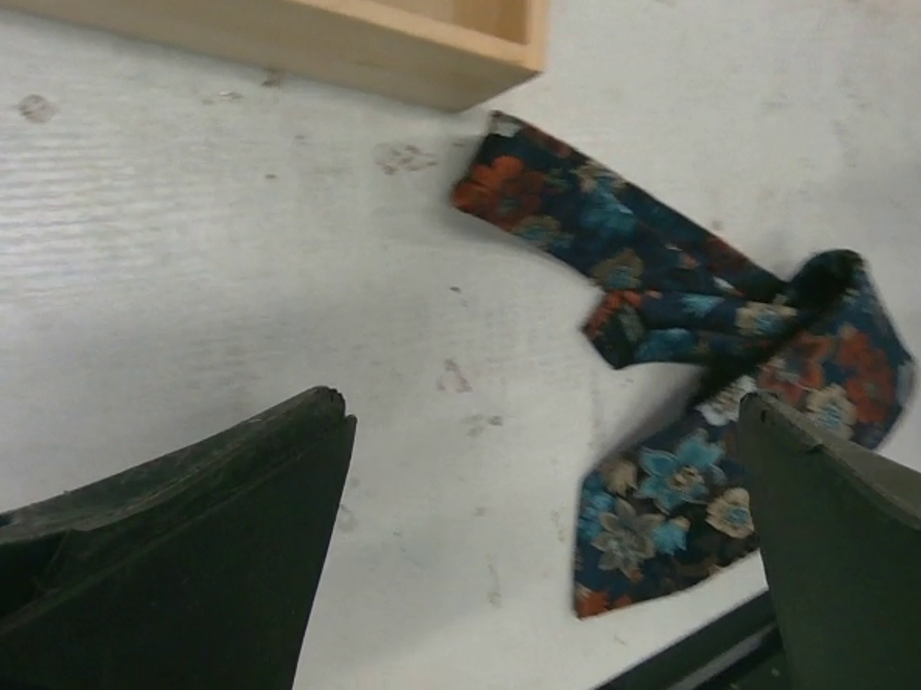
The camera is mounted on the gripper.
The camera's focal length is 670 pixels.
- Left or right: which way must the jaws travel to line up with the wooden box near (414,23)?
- It's left for the wooden box near (414,23).
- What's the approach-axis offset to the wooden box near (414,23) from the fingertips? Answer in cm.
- About 9.0 centimeters.
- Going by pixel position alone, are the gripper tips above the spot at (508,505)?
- Yes.
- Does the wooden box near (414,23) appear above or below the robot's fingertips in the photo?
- The wooden box near (414,23) appears above the robot's fingertips in the photo.
